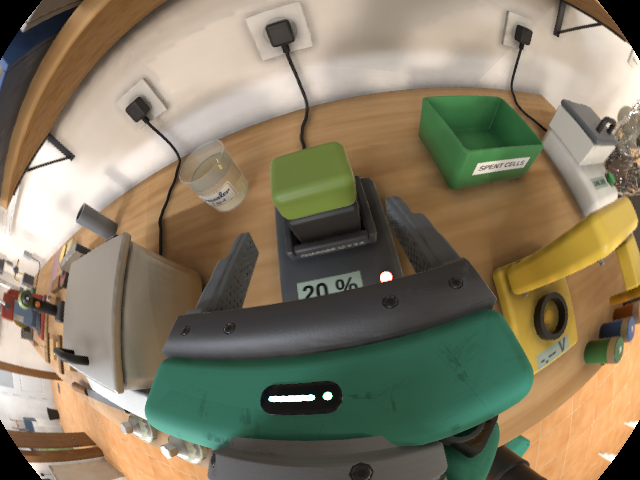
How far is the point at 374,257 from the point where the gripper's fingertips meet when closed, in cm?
7.5

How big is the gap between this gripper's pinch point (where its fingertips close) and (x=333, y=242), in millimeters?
44

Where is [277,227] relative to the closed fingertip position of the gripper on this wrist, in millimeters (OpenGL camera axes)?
(-45, 4, -85)

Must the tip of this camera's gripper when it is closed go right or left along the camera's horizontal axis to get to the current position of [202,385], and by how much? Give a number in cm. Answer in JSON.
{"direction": "left", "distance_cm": 3.1}

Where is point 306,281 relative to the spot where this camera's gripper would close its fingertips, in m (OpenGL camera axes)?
(-0.011, -0.048, -0.053)

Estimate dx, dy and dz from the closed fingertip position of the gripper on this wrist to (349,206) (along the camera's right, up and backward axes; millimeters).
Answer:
(24, 17, -17)

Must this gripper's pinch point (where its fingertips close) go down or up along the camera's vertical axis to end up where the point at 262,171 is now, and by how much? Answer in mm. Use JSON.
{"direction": "up", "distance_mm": 95}

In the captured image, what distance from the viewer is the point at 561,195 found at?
0.193 meters

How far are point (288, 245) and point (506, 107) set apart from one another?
364 millimetres

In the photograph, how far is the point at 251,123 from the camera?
1.249 ft

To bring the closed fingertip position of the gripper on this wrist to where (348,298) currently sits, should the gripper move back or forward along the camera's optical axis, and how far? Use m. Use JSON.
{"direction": "back", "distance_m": 0.089}

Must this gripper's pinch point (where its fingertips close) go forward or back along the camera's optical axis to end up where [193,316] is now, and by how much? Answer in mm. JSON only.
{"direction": "back", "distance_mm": 81}

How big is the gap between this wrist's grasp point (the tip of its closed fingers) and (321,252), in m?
0.055

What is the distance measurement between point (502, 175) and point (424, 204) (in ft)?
0.420

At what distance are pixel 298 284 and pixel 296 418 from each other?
0.170 metres

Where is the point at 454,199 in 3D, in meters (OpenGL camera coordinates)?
(0.166, 0.050, -0.235)

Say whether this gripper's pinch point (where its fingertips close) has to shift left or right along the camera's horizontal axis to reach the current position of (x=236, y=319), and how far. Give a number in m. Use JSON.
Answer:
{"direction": "left", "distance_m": 0.026}

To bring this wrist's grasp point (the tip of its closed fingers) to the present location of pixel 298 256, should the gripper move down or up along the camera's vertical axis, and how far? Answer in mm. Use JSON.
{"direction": "down", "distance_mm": 24}

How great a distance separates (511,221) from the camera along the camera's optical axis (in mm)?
206

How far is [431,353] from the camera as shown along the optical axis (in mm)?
41
